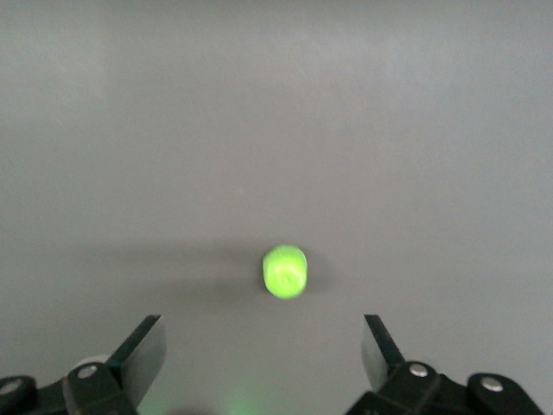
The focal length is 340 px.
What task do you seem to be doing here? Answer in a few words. Picking up a small green object
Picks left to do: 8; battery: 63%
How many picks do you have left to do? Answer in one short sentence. I have 8 picks left to do.
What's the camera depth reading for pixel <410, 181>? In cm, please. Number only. 52.4
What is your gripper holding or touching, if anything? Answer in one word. Nothing
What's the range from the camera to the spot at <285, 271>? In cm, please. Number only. 48.3
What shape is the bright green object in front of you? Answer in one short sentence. It is a short, rounded cylinder-like shape.
